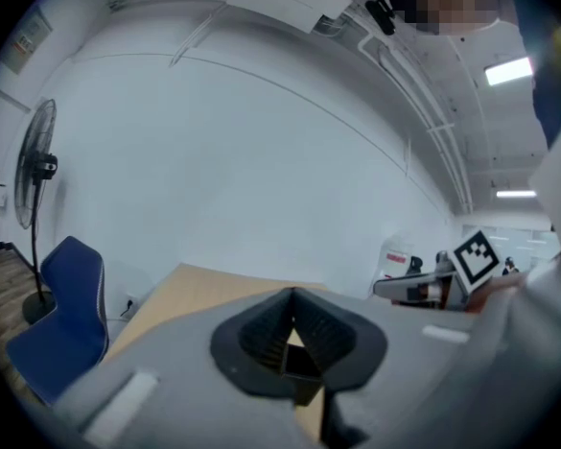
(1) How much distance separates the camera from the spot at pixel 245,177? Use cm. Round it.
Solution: about 83 cm
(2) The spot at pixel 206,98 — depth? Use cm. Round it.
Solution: about 70 cm
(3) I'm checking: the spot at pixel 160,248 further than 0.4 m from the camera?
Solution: yes
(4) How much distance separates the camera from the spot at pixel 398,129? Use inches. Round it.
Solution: about 53 in
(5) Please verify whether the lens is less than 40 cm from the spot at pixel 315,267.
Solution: no
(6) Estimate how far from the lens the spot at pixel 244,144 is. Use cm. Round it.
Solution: about 81 cm
